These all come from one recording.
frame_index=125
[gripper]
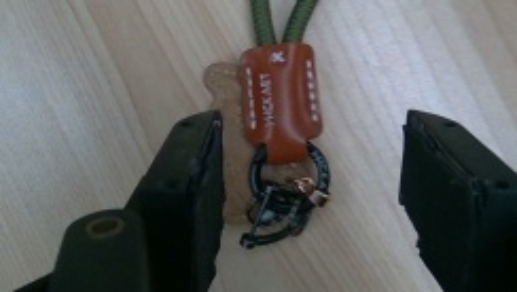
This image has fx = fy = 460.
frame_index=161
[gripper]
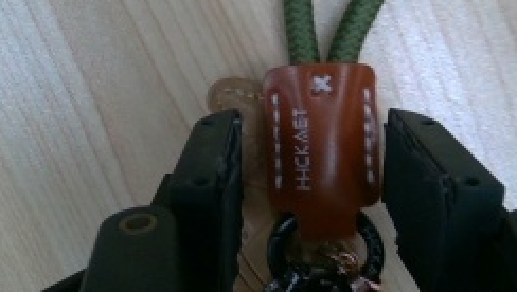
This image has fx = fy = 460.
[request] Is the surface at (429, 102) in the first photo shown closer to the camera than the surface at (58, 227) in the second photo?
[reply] nope
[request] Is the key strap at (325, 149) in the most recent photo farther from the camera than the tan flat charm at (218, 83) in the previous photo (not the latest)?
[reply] nope
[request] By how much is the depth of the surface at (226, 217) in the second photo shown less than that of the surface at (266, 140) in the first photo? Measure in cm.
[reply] 7.6 centimetres
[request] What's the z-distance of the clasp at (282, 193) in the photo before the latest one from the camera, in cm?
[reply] 15.7 centimetres
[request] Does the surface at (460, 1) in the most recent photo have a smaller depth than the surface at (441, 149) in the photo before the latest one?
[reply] nope
